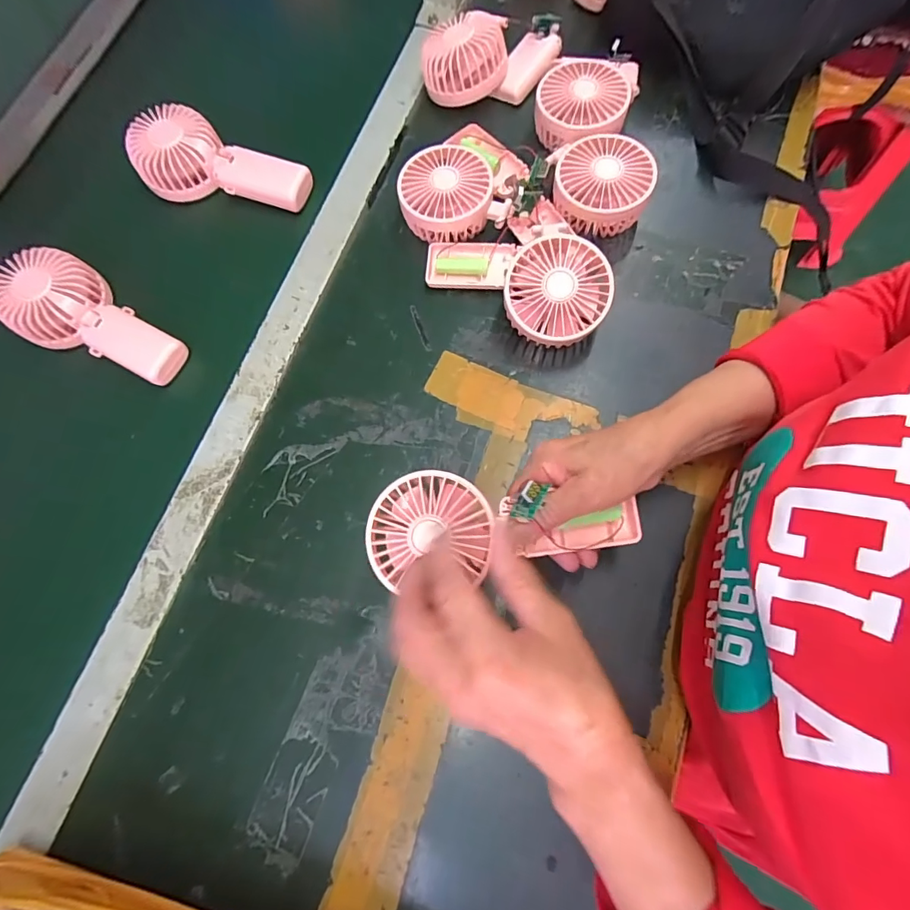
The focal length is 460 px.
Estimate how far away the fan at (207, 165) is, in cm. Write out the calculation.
Edge pixels: (127, 127), (298, 213)
True size ~ 18.9 cm
Size in pixels = sqrt((298 - 127)**2 + (213 - 127)**2) = 191 px
Depth = focal length * true size / size in pixels = 460 * 18.9 / 191 = 45.5 cm
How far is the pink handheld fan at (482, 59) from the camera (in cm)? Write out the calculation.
Edge pixels: (420, 51), (561, 51)
True size ~ 14.8 cm
Size in pixels = 561 - 420 = 141 px
Depth = focal length * true size / size in pixels = 460 * 14.8 / 141 = 48.3 cm
